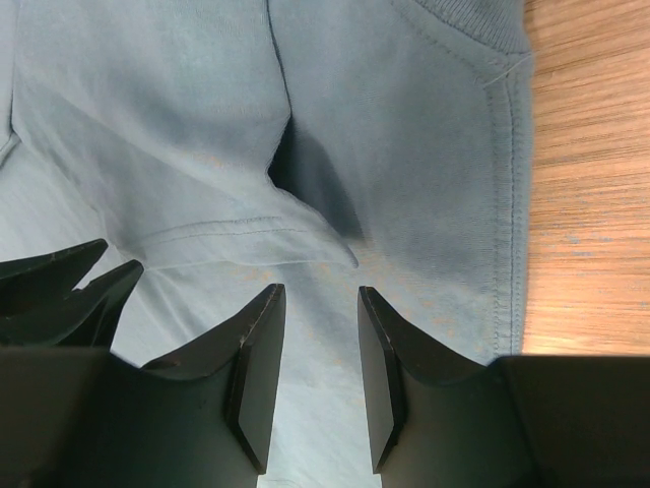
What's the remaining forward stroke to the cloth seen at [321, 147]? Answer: Roughly 4.9 cm.
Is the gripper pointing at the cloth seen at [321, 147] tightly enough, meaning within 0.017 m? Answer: no
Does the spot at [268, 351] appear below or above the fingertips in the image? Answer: Below.
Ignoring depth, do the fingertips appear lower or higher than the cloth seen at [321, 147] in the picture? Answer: Lower.
